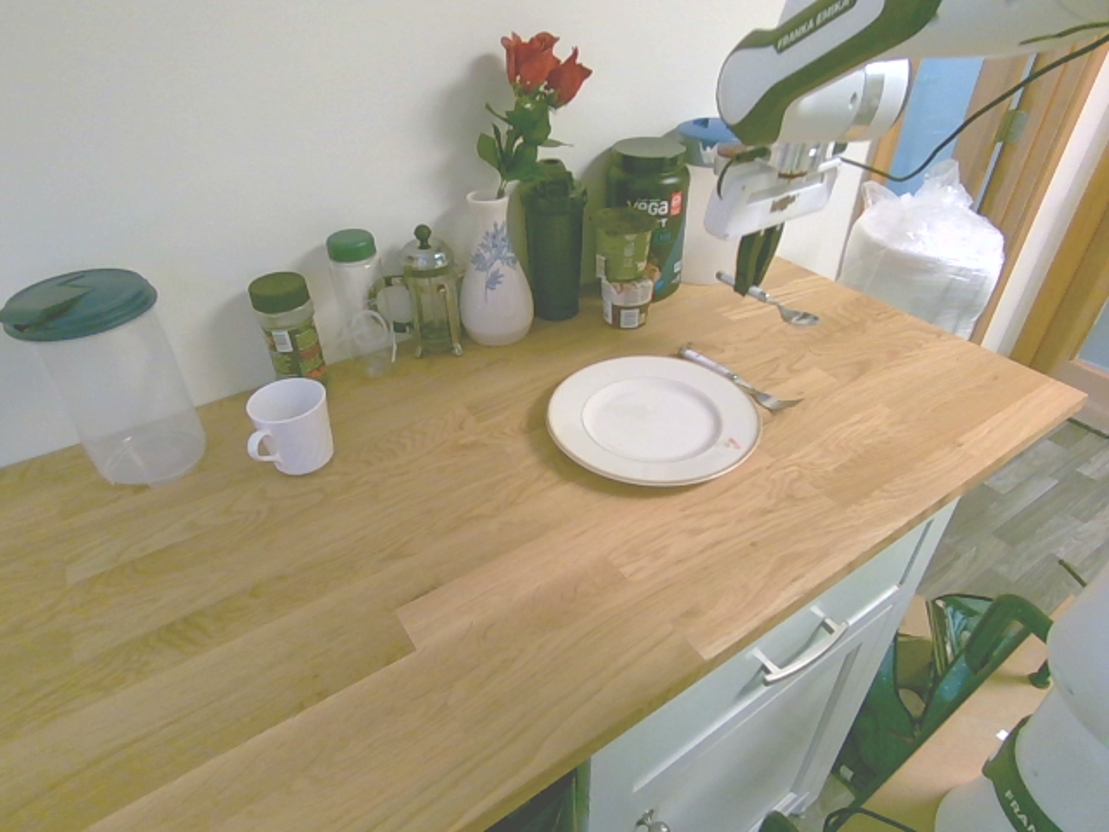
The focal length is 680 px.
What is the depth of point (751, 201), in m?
0.779
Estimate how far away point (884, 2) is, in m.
0.479
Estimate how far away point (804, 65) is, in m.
0.555
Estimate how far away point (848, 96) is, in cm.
62.0
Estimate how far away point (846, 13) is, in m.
0.509
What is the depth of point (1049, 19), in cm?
42.5
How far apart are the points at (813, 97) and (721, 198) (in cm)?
16.4
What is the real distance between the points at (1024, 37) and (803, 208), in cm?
40.2
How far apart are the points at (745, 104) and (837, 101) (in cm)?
8.3
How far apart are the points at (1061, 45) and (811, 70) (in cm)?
16.5
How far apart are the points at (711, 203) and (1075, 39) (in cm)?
37.4
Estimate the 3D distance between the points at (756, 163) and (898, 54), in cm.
27.1
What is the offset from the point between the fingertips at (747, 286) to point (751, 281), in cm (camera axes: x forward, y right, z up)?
-2.2, -0.2, 0.3
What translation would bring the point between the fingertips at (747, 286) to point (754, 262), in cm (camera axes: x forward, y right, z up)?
-4.2, -0.3, 2.3
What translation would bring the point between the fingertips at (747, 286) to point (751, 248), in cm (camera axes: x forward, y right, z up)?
-5.5, -1.1, 3.7
